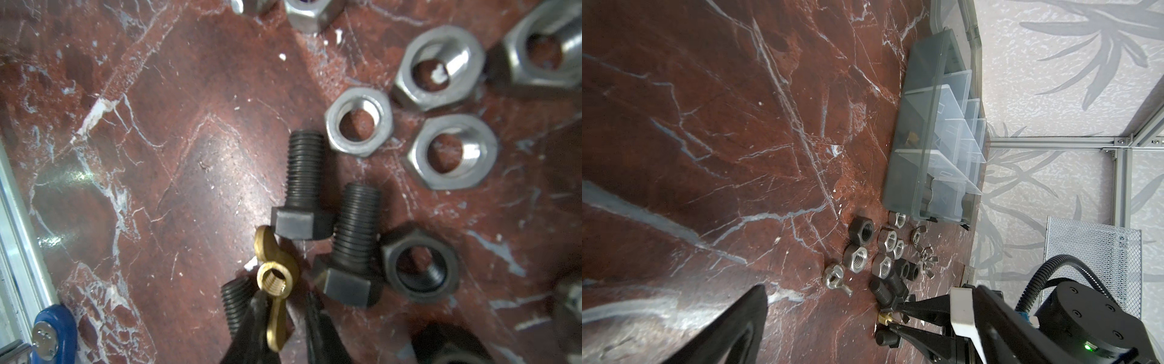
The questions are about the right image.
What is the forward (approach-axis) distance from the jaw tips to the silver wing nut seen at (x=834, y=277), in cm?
~6.9 cm.
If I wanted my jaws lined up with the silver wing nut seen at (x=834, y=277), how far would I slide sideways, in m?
0.033 m left.
